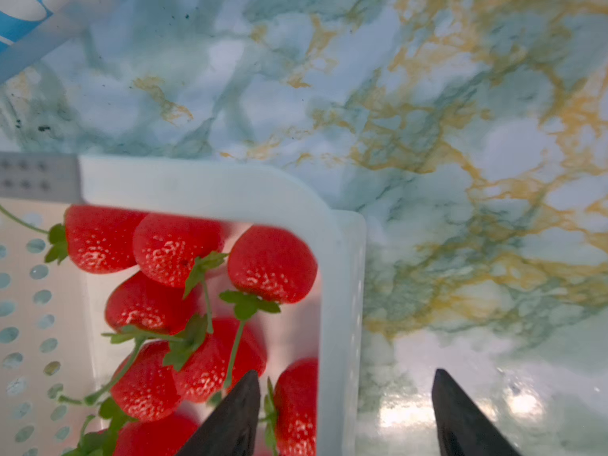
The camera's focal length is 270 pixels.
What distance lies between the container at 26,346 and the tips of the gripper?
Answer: 0.198 m.
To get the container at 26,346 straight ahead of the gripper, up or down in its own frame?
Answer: Down.
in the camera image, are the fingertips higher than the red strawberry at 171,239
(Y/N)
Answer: N.
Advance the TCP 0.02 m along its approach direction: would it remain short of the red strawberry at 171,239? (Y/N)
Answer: Y.
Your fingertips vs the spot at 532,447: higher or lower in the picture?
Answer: Higher.
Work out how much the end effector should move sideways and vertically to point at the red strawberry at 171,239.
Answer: Left by 0.078 m, then up by 0.031 m.
